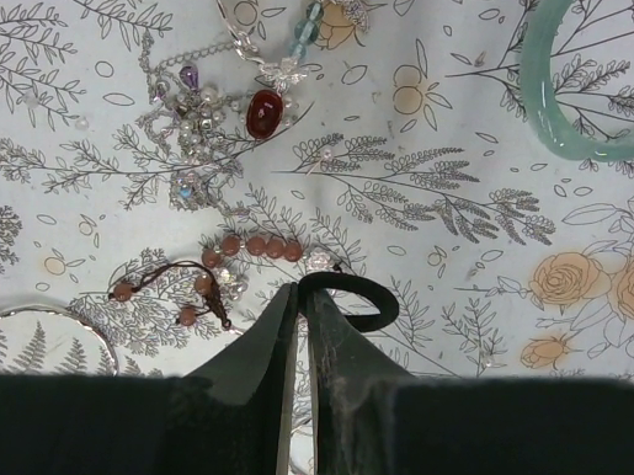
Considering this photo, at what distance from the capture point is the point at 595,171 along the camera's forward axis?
184 millimetres

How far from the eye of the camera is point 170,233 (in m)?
0.199

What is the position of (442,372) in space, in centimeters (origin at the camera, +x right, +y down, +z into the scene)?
(5.9, 6.4, 23.0)

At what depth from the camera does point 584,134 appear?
177 mm

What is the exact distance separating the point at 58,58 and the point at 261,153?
0.262 feet

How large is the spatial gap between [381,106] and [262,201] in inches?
2.29

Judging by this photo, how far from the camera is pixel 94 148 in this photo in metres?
0.183

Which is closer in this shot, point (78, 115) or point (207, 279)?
point (78, 115)

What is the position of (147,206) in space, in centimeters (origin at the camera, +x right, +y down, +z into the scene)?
(-6.9, -1.3, 19.4)

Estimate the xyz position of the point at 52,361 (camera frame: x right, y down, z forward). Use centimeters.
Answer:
(-13.0, 6.1, 23.2)

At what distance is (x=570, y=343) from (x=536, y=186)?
8.2 centimetres

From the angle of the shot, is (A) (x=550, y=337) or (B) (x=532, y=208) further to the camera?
(A) (x=550, y=337)

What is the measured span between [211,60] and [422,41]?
74mm

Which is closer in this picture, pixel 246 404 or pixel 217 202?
pixel 246 404

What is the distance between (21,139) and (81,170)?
0.081 feet

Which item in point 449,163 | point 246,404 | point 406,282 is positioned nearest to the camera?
point 246,404

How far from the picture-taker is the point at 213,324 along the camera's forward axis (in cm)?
22.0

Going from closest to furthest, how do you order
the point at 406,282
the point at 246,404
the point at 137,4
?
1. the point at 246,404
2. the point at 137,4
3. the point at 406,282

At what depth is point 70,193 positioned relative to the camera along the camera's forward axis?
0.192 m

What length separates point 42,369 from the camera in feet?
0.769

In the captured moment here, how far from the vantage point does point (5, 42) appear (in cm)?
16.6

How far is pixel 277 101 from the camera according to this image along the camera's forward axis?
16.6 centimetres
